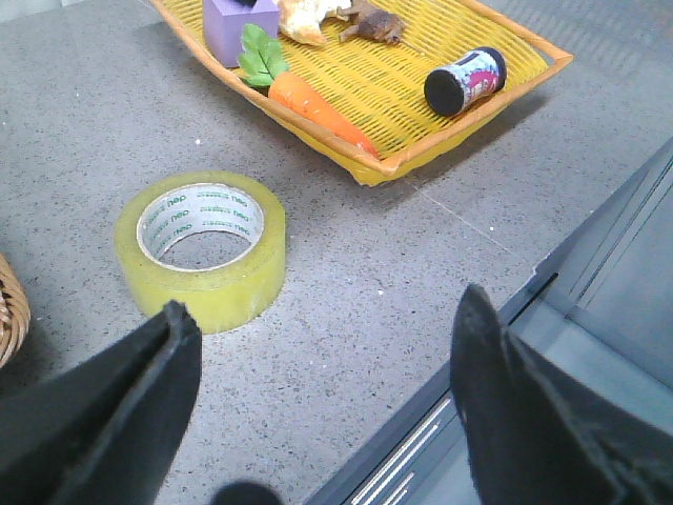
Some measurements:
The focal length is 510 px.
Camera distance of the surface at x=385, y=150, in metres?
0.477

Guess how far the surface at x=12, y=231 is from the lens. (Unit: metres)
0.391

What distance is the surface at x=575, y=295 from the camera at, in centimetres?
110.7

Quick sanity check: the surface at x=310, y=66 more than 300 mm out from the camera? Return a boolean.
true

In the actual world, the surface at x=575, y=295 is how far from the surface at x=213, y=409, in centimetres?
98.9

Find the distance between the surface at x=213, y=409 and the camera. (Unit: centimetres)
30.7

